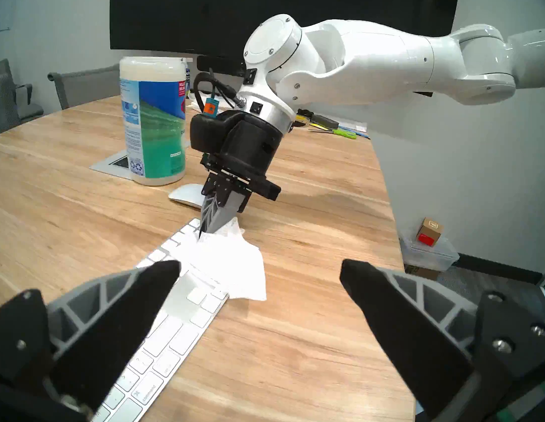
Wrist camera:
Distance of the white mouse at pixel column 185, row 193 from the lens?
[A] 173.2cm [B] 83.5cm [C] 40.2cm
C
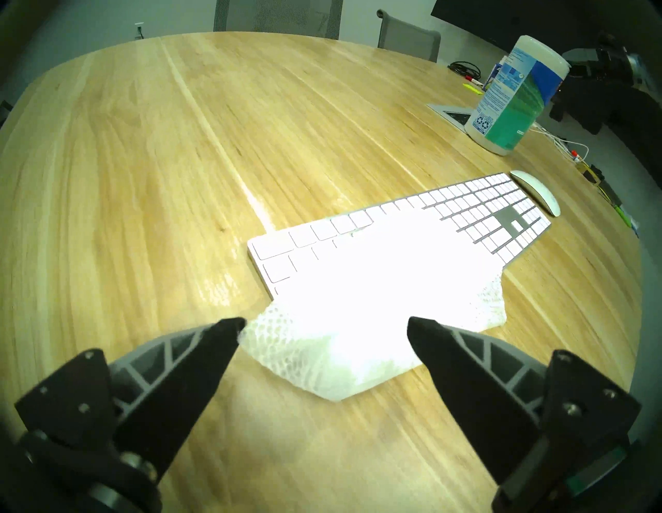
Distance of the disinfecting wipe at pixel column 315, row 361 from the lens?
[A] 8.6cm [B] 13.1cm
B
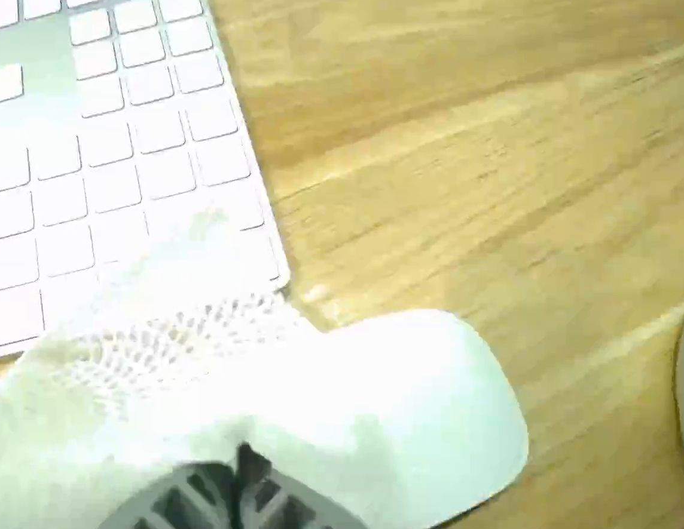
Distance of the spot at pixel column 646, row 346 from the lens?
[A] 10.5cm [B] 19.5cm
B
